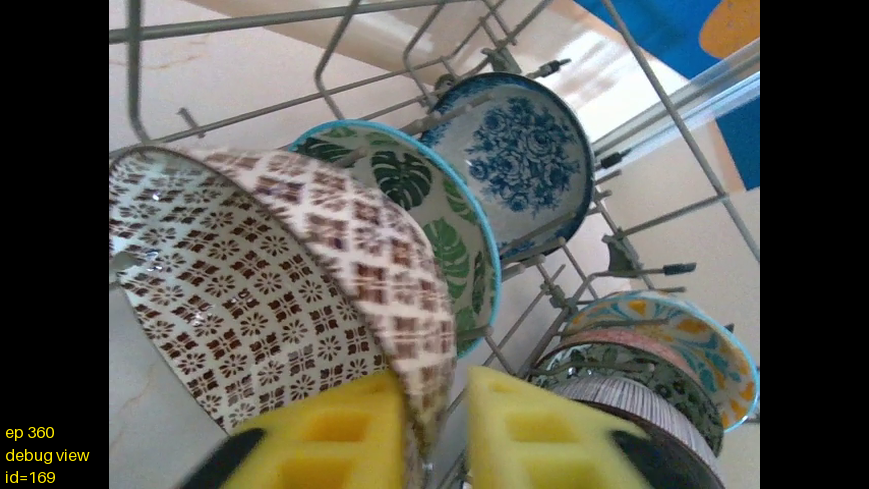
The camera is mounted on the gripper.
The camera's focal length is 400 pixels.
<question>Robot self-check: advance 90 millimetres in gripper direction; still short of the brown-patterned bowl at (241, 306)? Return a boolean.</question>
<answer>False</answer>
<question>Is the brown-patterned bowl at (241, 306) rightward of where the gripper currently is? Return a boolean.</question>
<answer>False</answer>
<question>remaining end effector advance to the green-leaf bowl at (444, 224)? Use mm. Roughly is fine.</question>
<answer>~120 millimetres.</answer>
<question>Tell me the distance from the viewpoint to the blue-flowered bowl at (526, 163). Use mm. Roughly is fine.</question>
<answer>~278 millimetres.</answer>
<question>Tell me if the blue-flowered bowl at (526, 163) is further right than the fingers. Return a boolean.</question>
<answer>True</answer>
